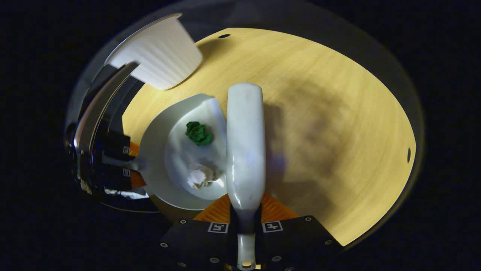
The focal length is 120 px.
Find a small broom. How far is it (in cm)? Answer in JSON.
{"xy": [245, 143], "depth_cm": 10.7}
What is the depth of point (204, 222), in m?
0.07
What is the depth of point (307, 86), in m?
0.20
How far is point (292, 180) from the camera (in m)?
0.18
